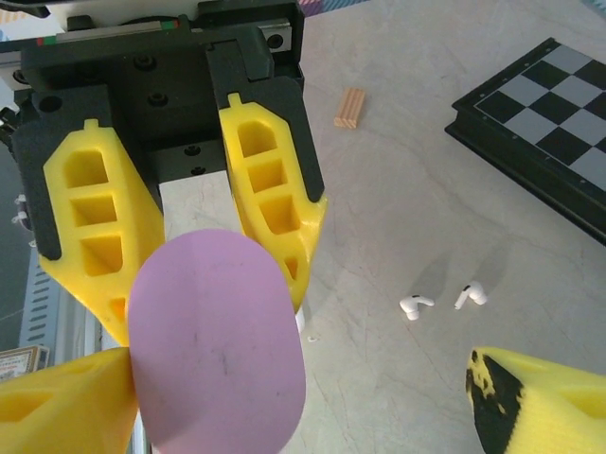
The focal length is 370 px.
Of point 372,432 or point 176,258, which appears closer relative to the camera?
point 176,258

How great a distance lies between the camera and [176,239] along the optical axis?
90 millimetres

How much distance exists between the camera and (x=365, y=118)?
19.45 inches

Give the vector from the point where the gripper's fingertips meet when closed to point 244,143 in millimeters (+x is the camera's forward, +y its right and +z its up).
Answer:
(23, -18, 62)

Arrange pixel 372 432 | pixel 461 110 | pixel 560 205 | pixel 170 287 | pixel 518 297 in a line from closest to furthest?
1. pixel 170 287
2. pixel 372 432
3. pixel 518 297
4. pixel 560 205
5. pixel 461 110

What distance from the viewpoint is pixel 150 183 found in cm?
13.6

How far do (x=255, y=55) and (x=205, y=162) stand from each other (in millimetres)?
54

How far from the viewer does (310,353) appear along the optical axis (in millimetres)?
352

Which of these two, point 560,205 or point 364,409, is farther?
point 560,205

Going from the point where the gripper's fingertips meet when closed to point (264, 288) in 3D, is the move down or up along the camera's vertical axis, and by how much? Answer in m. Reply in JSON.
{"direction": "up", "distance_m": 0.021}

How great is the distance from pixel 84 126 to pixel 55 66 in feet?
0.068

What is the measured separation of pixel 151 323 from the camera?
86 mm

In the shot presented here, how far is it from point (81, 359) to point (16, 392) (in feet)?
0.045

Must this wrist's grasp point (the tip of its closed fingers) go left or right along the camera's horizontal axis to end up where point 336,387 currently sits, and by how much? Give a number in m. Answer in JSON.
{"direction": "right", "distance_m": 0.033}

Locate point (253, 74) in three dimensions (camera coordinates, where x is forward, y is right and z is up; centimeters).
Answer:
(11.7, -1.4, 4.8)

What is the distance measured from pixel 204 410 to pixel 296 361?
0.023 metres

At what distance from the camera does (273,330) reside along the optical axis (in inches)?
3.46

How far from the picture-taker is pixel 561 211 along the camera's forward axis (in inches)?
15.44

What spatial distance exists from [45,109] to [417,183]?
1.278ft

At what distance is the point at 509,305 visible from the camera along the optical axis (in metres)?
0.354

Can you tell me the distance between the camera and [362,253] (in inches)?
15.64

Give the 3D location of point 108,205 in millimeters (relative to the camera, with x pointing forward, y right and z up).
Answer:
(105, -54, 6)

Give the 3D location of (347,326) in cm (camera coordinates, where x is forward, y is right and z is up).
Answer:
(36.1, 4.8, -9.6)

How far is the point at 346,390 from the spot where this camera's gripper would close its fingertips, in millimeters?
268

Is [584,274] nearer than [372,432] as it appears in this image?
No

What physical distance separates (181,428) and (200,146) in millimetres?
104

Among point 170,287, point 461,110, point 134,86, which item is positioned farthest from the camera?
point 461,110
